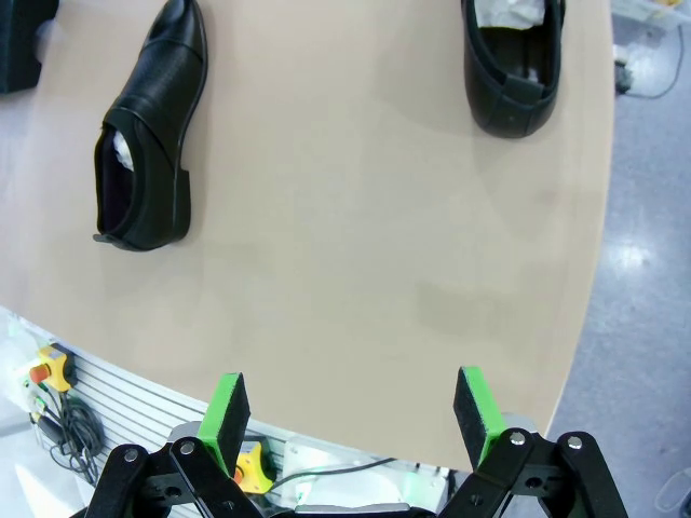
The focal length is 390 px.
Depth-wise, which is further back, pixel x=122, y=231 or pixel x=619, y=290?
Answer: pixel x=619, y=290
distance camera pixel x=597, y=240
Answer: 0.284 m
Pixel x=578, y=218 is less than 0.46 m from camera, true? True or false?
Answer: true
